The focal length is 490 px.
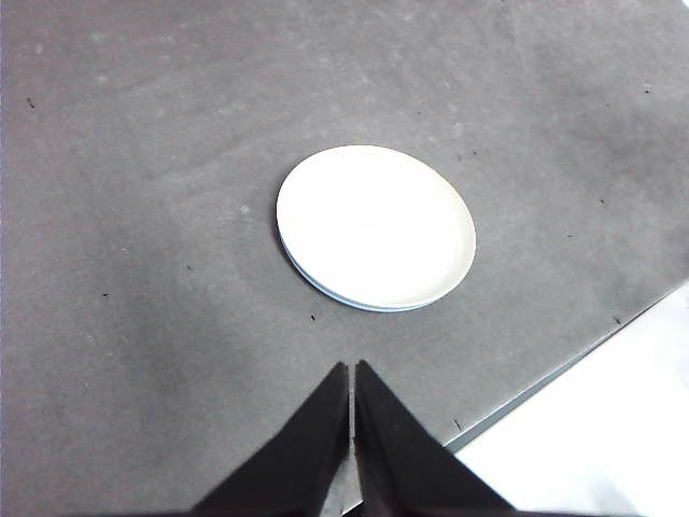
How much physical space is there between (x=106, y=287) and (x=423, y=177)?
0.338 m

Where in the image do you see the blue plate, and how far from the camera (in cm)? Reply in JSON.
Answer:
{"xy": [323, 290], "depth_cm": 46.5}

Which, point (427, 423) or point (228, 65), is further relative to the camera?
point (228, 65)

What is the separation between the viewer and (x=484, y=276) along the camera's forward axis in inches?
20.12

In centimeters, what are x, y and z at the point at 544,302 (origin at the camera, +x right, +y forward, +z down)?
(19.8, 50.8, 4.5)

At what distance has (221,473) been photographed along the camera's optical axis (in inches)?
14.72

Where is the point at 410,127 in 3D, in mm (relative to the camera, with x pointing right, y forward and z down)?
(71, 597, -160)

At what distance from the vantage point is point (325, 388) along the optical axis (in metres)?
0.106

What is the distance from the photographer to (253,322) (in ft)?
1.437

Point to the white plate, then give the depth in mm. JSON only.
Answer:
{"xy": [376, 226], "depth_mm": 509}

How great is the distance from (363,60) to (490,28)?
226mm

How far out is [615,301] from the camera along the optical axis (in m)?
0.526

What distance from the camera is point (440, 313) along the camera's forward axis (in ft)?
1.571

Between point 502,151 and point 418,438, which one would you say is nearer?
point 418,438

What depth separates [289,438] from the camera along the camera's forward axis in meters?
0.085

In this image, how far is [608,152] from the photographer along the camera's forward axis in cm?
64.2

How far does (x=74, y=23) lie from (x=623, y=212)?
693 millimetres

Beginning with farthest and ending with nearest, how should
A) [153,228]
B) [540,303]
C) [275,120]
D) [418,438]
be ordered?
[275,120]
[540,303]
[153,228]
[418,438]

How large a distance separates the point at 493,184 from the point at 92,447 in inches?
18.67
